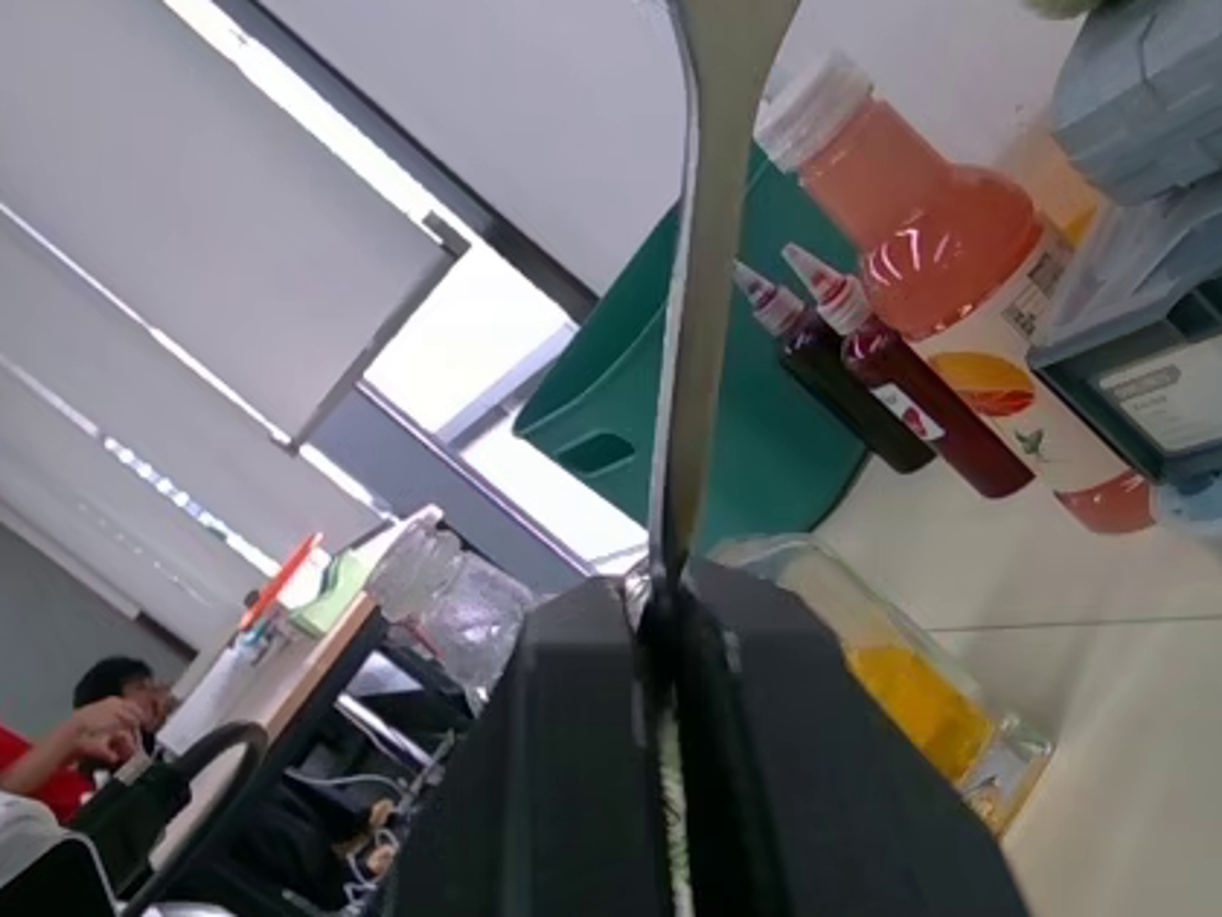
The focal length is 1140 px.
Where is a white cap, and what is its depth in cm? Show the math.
Position in the image: (819, 103)
Edge pixels: (766, 152), (855, 64)
Apparent size = √((855 - 766)² + (152 - 64)²) = 125 px
True size ≈ 4.0 cm
Depth = focal length × true size / apparent size = 1140 × 4.0 / 125 = 36.5 cm
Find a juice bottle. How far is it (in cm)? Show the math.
Position in the image: (961, 257)
Edge pixels: (920, 353), (1052, 226)
Apparent size = √((1052 - 920)² + (353 - 226)²) = 183 px
True size ≈ 6.0 cm
Depth = focal length × true size / apparent size = 1140 × 6.0 / 183 = 37.4 cm
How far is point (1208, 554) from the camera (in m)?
0.377
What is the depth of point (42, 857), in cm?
18.6
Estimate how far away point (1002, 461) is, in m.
0.492
